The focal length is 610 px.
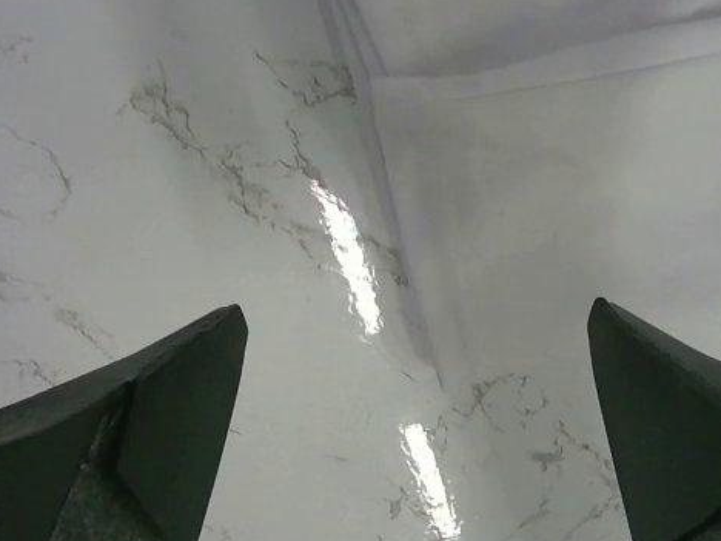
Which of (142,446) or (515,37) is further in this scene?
(515,37)

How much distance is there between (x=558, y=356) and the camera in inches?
9.34

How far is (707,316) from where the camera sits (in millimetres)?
230

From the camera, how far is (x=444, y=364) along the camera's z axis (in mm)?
237

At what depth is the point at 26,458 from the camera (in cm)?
7.3

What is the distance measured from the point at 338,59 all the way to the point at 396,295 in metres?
0.09

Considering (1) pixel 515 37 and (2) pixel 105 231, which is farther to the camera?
(2) pixel 105 231

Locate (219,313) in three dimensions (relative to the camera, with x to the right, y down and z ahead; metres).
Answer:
(-0.031, 0.010, 0.140)

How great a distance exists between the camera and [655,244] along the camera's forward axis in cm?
21.5

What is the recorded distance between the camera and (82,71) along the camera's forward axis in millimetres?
183

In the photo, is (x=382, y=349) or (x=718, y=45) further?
(x=382, y=349)

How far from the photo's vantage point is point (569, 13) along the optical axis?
176 millimetres

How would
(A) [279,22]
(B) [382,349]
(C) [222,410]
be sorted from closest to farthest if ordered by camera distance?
(C) [222,410] → (A) [279,22] → (B) [382,349]

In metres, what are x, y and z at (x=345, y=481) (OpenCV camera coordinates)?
(-0.006, 0.090, 0.264)

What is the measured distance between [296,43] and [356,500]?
19.1 centimetres

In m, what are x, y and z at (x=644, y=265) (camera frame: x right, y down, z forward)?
(0.107, -0.002, 0.219)

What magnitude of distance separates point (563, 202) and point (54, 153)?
166mm

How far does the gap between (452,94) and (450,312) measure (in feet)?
0.27

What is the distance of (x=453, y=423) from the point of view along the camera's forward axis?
0.25m

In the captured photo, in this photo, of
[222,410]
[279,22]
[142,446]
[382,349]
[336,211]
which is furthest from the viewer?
[382,349]

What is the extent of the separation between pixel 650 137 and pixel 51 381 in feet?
0.76

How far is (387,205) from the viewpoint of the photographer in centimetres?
20.5
